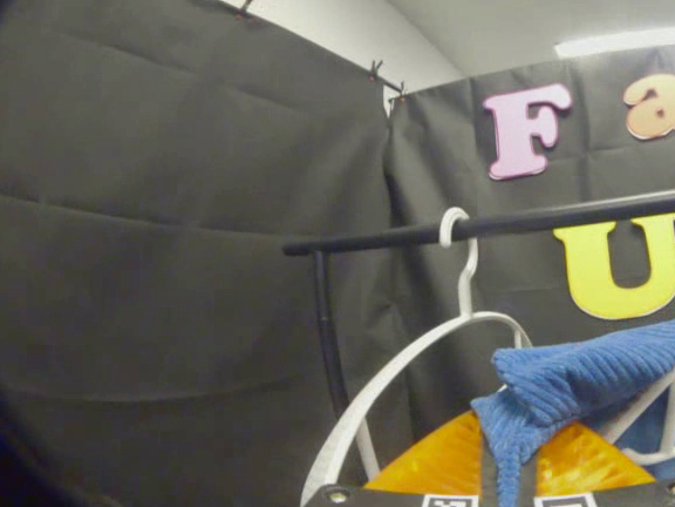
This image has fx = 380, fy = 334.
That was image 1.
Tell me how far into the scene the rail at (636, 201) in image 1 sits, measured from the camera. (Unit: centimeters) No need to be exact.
Looking through the camera, the rail at (636, 201) in image 1 is about 19 centimeters away.

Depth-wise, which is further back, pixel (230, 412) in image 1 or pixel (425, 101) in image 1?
Seen from the camera, of pixel (230, 412) in image 1 and pixel (425, 101) in image 1 the further one is pixel (425, 101) in image 1.

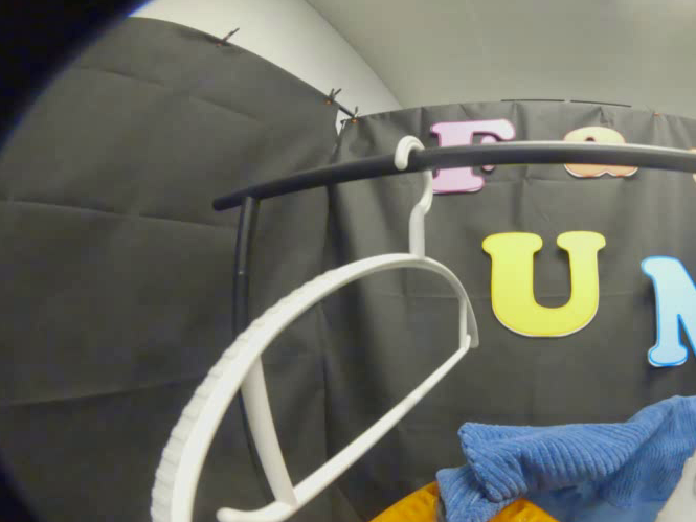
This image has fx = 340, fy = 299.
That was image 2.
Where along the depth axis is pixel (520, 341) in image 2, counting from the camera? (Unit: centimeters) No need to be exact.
From the lens, pixel (520, 341) in image 2 is about 71 centimeters away.

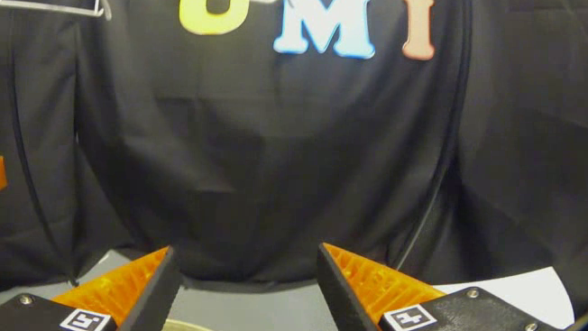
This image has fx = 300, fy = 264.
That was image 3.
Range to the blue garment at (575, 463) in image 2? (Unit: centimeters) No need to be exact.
The blue garment at (575, 463) in image 2 appears at a camera distance of 8 centimeters.

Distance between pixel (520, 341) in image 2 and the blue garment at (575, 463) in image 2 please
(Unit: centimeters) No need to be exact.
The estimated distance from the blue garment at (575, 463) in image 2 to pixel (520, 341) in image 2 is 71 centimeters.

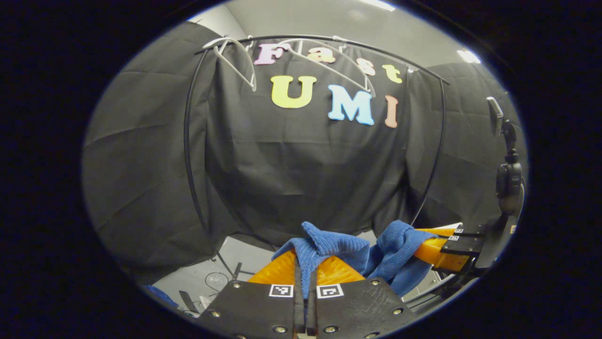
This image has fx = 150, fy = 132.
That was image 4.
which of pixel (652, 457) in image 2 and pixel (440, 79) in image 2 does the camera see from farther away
Of the pair pixel (652, 457) in image 2 and pixel (440, 79) in image 2, the one farther out is pixel (440, 79) in image 2.

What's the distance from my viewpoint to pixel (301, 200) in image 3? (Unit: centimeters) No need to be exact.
The z-distance from the camera to pixel (301, 200) in image 3 is 107 centimeters.

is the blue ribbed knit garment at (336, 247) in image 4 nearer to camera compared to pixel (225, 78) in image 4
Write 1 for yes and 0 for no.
1

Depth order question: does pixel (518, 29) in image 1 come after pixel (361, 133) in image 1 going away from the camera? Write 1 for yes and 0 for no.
1

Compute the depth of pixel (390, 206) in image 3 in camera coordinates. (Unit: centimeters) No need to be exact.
The camera depth at pixel (390, 206) in image 3 is 115 centimeters.

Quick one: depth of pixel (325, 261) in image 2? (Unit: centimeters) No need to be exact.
The distance from the camera to pixel (325, 261) in image 2 is 111 centimeters.

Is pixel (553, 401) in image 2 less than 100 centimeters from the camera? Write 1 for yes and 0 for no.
1

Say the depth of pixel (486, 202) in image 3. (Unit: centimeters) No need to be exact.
The image puts pixel (486, 202) in image 3 at a depth of 83 centimeters.

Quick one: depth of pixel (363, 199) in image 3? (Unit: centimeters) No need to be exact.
From the lens, pixel (363, 199) in image 3 is about 110 centimeters away.

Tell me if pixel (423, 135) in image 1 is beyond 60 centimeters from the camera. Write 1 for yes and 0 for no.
1

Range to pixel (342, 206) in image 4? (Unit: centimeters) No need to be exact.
Pixel (342, 206) in image 4 lies at roughly 105 centimeters from the camera.

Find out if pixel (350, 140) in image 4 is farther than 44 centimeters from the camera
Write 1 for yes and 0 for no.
1

